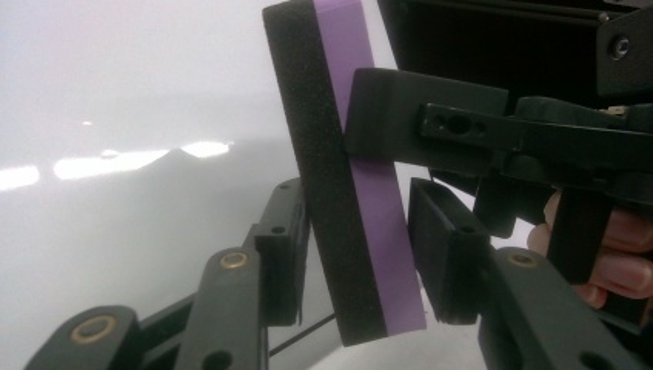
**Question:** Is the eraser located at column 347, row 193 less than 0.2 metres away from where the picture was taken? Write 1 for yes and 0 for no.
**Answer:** 1

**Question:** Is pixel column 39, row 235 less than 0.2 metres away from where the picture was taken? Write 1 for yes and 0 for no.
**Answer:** 1

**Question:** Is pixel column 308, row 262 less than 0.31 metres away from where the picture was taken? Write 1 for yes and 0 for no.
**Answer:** 1

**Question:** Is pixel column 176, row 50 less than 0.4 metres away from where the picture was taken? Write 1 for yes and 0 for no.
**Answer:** 1

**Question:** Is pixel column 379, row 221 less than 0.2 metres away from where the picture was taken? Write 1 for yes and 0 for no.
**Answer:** 1

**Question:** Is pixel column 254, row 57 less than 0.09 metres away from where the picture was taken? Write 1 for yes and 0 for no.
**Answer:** 0

